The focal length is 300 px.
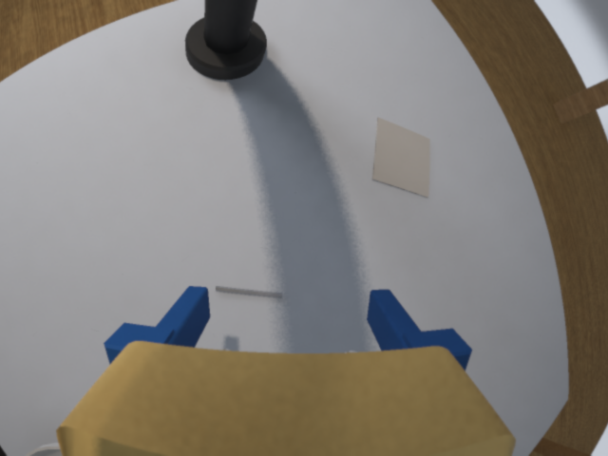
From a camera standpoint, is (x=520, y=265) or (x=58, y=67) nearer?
(x=58, y=67)

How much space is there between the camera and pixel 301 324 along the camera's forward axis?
280mm

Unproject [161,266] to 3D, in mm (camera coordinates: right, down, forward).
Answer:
(-128, 35, 248)

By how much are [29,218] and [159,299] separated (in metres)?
0.16

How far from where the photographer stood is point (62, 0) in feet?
2.50

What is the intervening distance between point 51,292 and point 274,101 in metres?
0.30

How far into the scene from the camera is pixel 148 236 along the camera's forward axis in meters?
0.25

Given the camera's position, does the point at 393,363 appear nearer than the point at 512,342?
Yes

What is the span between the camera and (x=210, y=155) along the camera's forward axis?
272mm

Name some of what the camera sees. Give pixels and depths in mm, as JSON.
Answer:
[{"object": "tile", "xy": [401, 158], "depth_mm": 334}]

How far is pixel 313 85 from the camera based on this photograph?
0.32 metres

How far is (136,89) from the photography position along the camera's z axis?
255 millimetres

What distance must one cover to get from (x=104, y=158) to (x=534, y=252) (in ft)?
2.04

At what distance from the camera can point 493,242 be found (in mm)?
375

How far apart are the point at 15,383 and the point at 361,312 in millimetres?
386

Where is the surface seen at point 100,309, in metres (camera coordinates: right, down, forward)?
(-0.186, 0.075, 0.225)

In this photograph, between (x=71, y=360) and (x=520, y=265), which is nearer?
(x=71, y=360)

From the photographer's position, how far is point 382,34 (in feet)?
1.18
